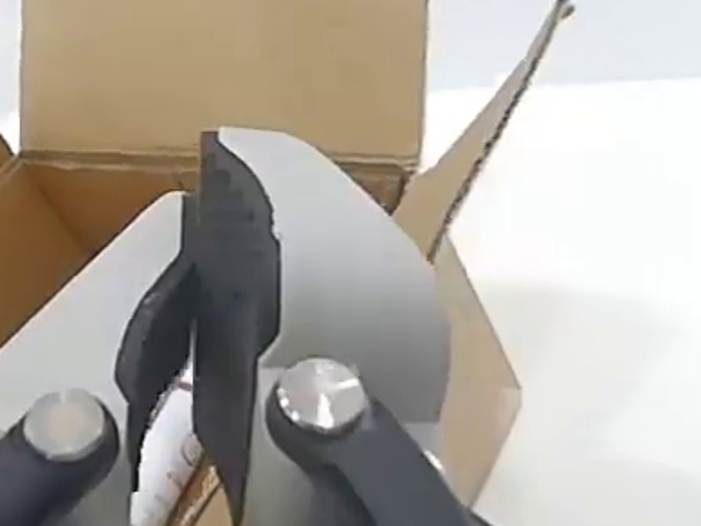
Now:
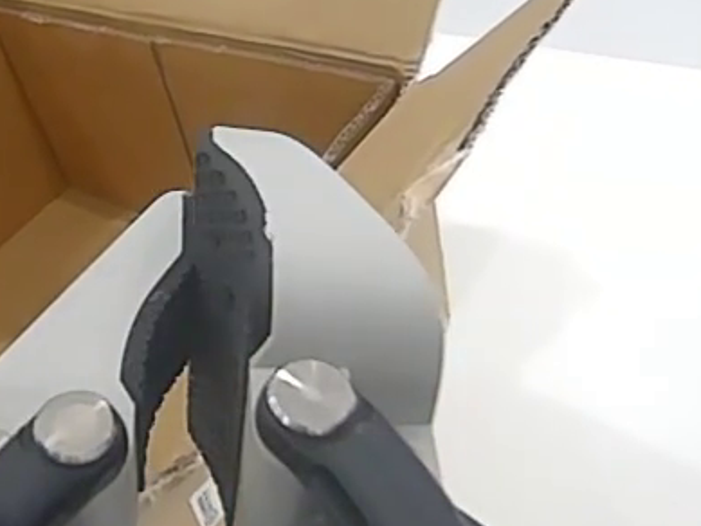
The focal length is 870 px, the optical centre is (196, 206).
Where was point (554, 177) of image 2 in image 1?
[606, 219]
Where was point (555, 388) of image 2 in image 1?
[640, 448]
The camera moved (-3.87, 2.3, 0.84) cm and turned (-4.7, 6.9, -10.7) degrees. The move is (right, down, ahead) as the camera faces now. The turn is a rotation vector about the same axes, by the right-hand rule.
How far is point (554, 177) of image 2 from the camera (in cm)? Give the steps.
In image 1: (606, 219)
Lens distortion: too large to triangulate
Depth by eye: about 51.8 cm
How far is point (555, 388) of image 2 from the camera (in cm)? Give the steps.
In image 1: (640, 448)
Lens distortion: too large to triangulate
Depth by eye: about 41.6 cm
